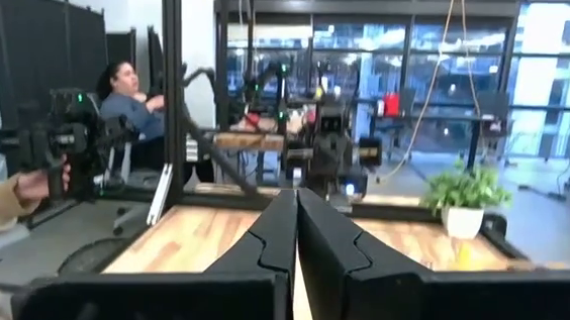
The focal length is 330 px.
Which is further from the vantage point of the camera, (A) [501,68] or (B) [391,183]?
(A) [501,68]

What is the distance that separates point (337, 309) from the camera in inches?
2.63

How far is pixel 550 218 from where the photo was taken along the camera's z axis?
3217 millimetres

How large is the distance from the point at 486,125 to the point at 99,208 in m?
4.595

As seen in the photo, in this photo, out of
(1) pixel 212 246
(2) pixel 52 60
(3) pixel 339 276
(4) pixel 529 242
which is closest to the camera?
(3) pixel 339 276

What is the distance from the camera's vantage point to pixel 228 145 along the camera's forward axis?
178.4 cm

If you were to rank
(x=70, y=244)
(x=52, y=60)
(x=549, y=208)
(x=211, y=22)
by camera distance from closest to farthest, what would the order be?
1. (x=70, y=244)
2. (x=52, y=60)
3. (x=211, y=22)
4. (x=549, y=208)

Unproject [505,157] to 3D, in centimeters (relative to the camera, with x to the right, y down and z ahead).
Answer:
(292.7, -2.9, 445.6)

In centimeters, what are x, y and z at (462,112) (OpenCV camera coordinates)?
(230.5, -62.2, 434.5)

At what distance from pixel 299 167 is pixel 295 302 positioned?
254 millimetres

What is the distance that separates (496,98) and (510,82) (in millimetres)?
267

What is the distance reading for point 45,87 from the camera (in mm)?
2466

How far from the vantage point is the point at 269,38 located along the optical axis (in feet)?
13.817

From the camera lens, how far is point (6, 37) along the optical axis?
2182mm

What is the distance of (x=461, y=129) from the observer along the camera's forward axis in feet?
14.355

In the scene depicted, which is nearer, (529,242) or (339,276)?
(339,276)

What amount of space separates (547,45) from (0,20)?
5649 mm

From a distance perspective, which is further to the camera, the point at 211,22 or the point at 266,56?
the point at 266,56

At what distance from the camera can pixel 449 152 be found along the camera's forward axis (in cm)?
443.8

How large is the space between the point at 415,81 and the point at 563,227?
2200 millimetres

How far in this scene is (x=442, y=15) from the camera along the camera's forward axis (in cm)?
411.2

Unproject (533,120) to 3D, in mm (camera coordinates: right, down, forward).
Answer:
(3215, -514, 4351)

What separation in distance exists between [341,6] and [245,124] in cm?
279.1
